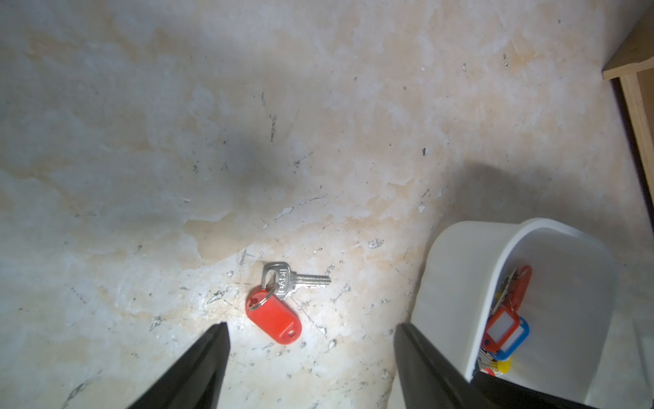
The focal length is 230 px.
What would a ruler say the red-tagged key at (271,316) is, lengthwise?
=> about 4.8 cm
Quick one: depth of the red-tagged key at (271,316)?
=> about 16.1 cm
